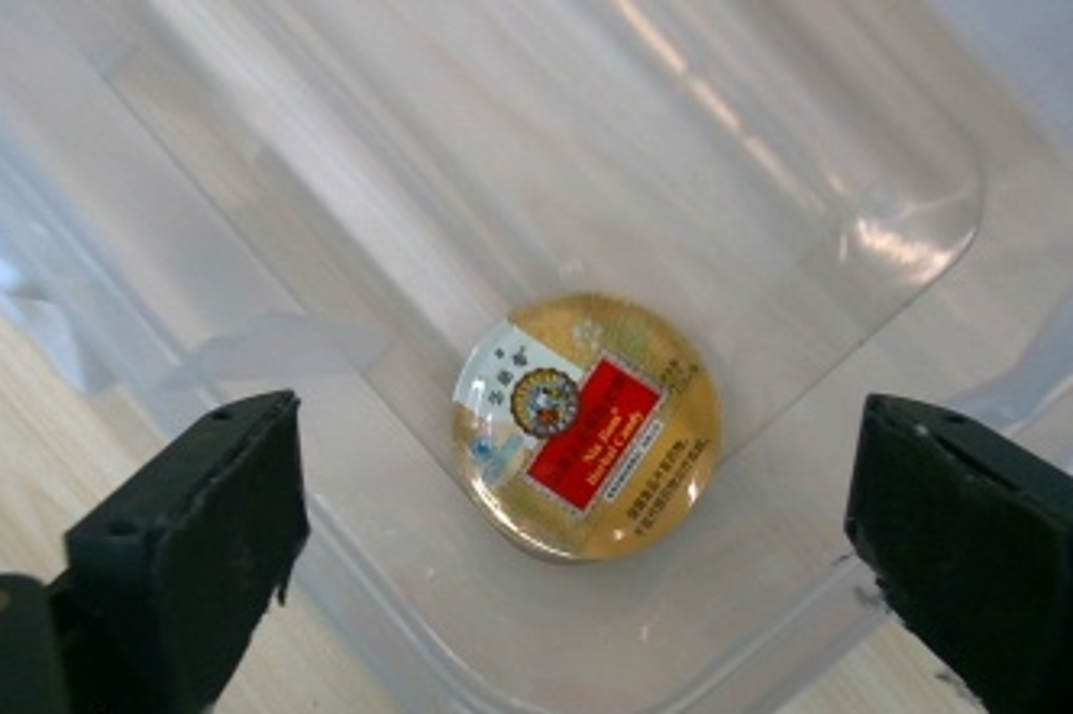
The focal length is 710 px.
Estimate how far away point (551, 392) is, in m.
0.180
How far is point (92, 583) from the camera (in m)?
0.063
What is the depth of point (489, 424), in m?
0.181
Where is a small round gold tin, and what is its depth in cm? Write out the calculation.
Position in the image: (586, 424)
Edges: (454, 428), (719, 428)
Size in pixels = 719 - 454 = 265 px
True size ≈ 6.7 cm
Distance = focal length × true size / size in pixels = 710 × 6.7 / 265 = 18.0 cm
